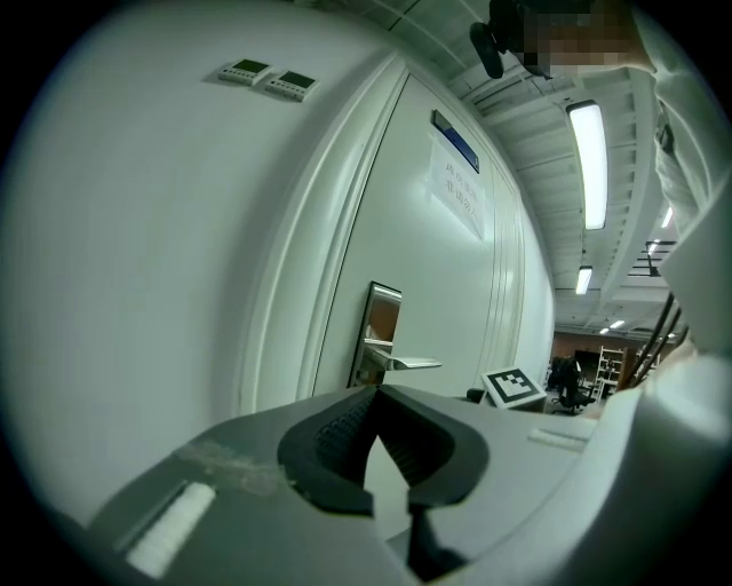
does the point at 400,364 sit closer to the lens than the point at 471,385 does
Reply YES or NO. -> YES
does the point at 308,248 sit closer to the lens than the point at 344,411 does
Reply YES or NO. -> NO
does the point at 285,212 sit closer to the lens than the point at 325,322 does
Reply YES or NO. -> YES
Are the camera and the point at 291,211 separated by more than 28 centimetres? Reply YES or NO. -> NO
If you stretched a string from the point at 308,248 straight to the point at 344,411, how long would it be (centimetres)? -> Best guess: 21.0 centimetres.
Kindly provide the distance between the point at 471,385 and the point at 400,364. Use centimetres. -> Around 42.4 centimetres, point to point.
